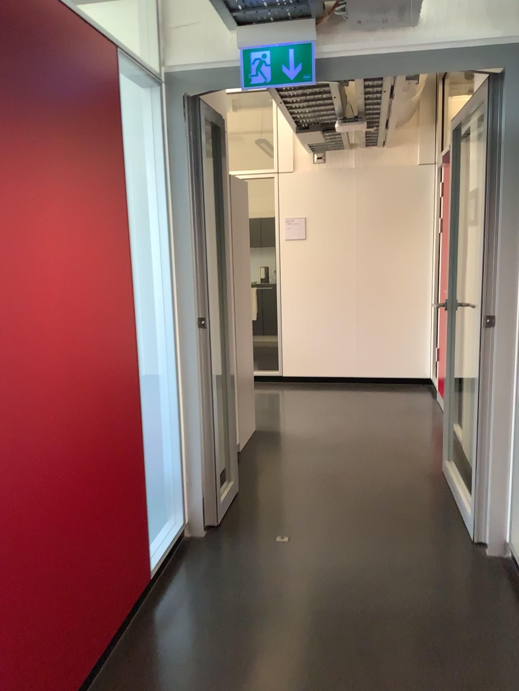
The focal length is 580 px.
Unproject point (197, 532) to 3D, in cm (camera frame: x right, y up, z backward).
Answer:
(-31, -94, -287)

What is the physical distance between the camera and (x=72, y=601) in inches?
69.6

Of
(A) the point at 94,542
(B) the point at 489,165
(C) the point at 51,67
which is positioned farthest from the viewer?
(B) the point at 489,165

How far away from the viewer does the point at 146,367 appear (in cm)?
260

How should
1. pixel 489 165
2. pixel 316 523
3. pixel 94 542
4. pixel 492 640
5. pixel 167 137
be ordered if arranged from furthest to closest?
pixel 316 523 > pixel 167 137 > pixel 489 165 > pixel 492 640 > pixel 94 542

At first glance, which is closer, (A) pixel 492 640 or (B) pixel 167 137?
(A) pixel 492 640

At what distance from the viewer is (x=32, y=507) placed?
1.55m

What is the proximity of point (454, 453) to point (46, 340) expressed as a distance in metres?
2.16

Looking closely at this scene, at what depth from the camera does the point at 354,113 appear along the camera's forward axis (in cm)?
381

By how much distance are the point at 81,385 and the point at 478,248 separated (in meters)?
1.75

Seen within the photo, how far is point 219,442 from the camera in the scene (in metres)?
3.15

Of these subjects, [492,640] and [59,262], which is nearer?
[59,262]

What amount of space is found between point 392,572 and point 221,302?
1.59m

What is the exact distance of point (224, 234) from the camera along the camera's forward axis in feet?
10.7

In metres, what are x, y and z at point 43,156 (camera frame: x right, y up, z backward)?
(-0.60, 0.52, -1.60)

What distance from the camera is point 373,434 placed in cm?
429

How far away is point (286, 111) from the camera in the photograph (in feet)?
12.5

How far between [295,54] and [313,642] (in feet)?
7.54

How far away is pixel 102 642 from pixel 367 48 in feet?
8.06

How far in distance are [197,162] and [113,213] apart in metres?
0.81

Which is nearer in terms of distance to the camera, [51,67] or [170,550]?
[51,67]

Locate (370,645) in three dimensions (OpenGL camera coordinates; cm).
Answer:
(39, -108, -206)

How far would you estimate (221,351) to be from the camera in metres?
3.17
